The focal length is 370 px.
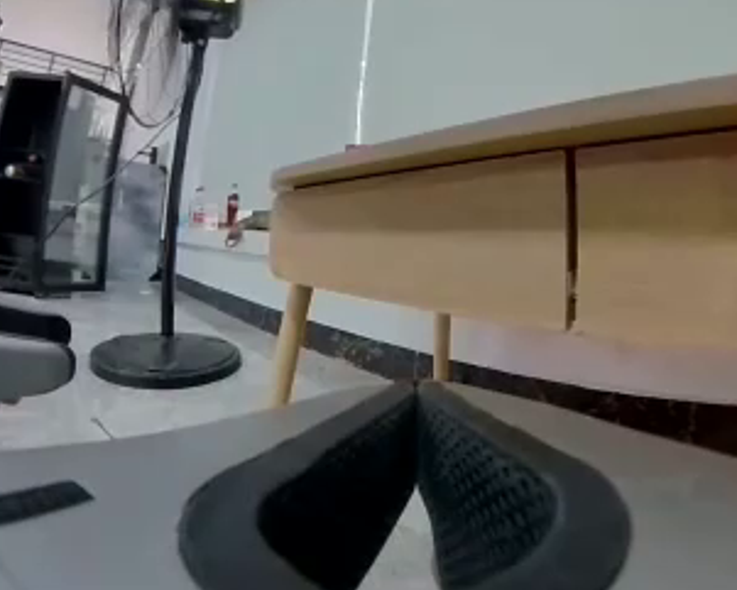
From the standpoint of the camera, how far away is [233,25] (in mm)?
900

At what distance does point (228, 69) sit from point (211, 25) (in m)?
1.667

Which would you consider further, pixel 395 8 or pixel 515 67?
pixel 395 8

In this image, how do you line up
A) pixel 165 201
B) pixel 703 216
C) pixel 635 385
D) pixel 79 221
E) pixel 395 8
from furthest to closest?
pixel 165 201, pixel 79 221, pixel 395 8, pixel 635 385, pixel 703 216

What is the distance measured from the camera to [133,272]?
7.965 ft

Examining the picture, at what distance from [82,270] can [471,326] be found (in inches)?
78.30

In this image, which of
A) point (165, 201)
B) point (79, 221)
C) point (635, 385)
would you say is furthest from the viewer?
point (165, 201)

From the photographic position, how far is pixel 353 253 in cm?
36.5

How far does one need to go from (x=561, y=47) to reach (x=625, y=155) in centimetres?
90.3

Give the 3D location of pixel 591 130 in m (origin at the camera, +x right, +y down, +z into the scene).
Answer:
(0.123, -0.086, 0.166)

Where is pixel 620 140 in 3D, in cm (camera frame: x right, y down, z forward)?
(14.7, -8.4, 17.0)

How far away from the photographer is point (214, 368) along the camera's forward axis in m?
0.954

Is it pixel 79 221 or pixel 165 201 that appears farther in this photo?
pixel 165 201

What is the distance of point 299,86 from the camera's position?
5.273 feet

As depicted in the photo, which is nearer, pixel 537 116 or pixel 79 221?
pixel 537 116

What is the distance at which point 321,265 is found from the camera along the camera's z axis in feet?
1.340

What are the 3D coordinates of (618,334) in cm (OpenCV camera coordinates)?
(14.4, 3.0, 19.1)

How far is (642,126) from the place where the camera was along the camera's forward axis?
147 mm

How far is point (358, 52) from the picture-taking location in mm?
1312

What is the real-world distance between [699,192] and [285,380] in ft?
1.722

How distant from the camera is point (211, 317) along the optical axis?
1691 mm

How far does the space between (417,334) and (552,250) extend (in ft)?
2.446

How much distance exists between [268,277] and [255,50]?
5.104ft
